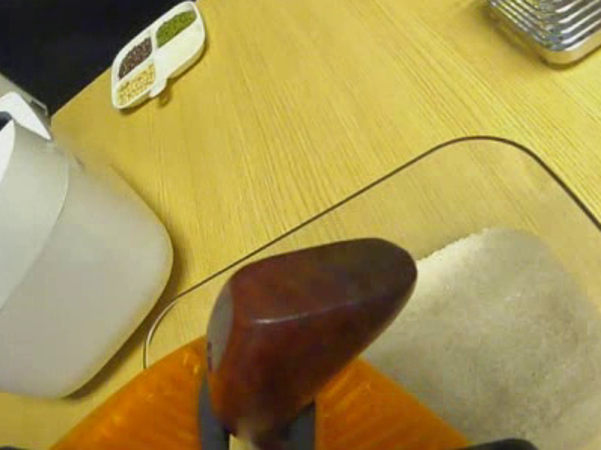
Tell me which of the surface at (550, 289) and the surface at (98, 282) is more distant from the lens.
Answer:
The surface at (98, 282)
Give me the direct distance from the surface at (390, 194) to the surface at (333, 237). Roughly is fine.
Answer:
5 cm
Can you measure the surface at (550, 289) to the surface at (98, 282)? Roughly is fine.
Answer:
27 cm
